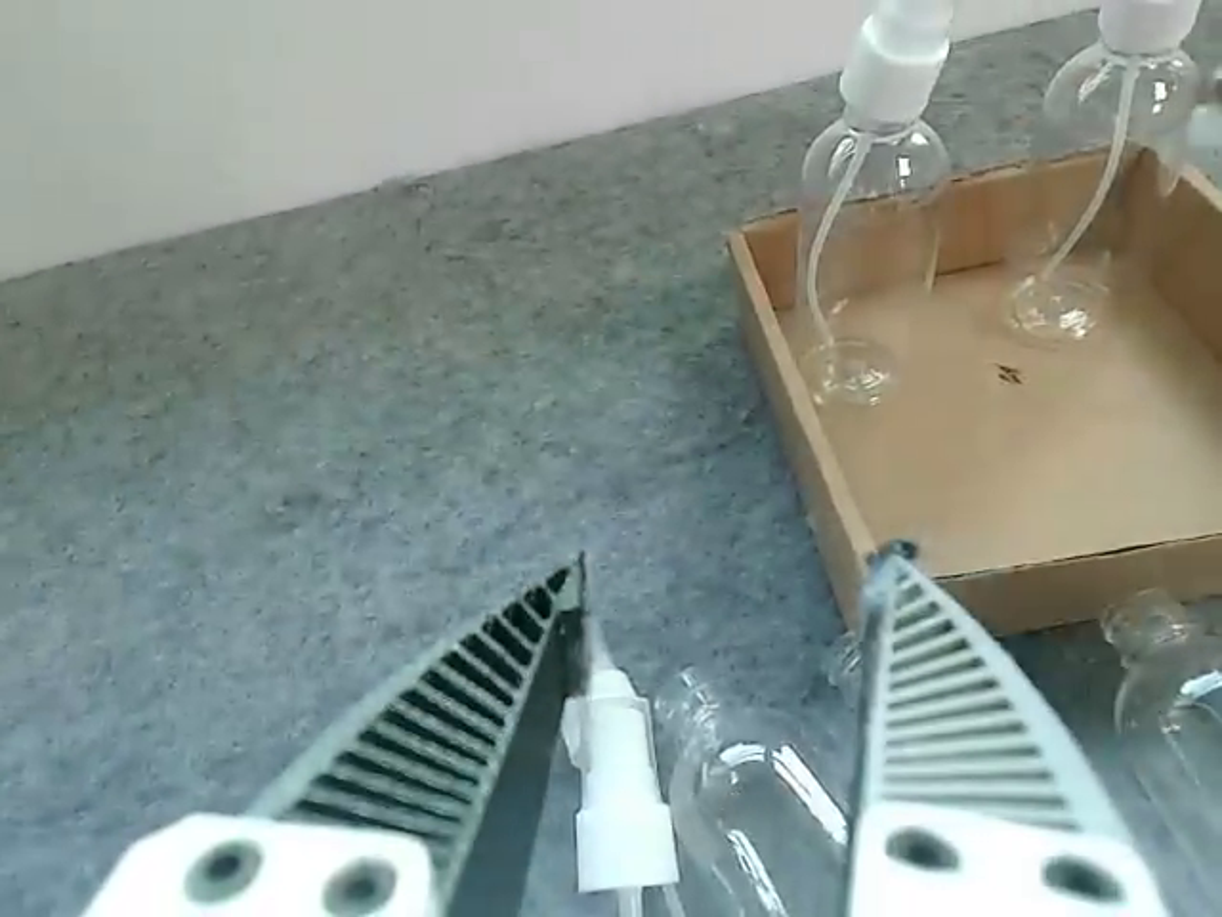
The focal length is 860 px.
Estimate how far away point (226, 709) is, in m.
0.260
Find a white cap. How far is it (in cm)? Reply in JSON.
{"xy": [902, 46], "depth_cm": 20.6}
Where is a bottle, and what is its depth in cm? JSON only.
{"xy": [875, 170], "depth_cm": 23.3}
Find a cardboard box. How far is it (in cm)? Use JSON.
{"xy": [1051, 476], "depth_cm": 27.0}
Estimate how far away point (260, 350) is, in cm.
36.6
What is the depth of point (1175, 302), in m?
0.302
